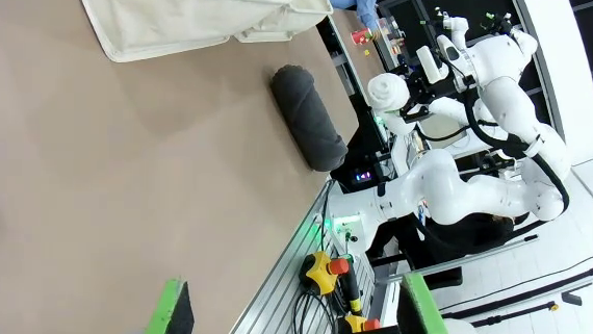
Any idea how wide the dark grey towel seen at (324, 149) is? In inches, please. 3 inches.
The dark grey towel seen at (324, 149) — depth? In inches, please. 27 inches.
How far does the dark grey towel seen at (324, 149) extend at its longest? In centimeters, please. 21 centimeters.
